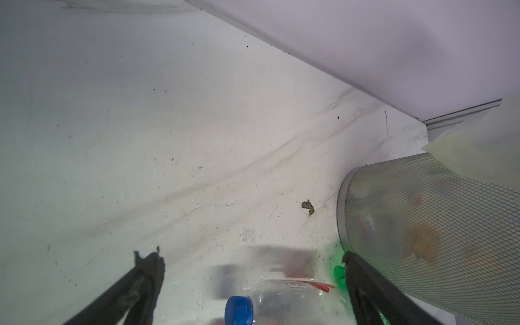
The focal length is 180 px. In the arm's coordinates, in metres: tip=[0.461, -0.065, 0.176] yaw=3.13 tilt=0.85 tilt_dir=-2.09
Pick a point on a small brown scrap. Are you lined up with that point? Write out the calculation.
Small brown scrap: pixel (308, 206)
Going straight down, the gripper lands at: (196, 232)
Gap right in the image ≈ 0.189 m
Gap up in the image ≈ 0.029 m
Image right, in the arm's axes = (cos(yaw), sin(yaw)) = (cos(3.13), sin(3.13)) = (-1.000, 0.012)
Image up, in the arm's axes = (-sin(yaw), cos(yaw)) = (-0.012, -1.000)
Move = gap right · image right + gap up · image up = 0.189 · (-1.000, 0.012) + 0.029 · (-0.012, -1.000) = (-0.189, -0.027) m
New position = tip + move = (0.461, -0.065) + (-0.189, -0.027) = (0.272, -0.092) m
Distance to move = √((-0.189)² + (-0.027)²) = 0.191 m
Lined up (within 0.02 m)? 0.191 ≥ 0.02, so no
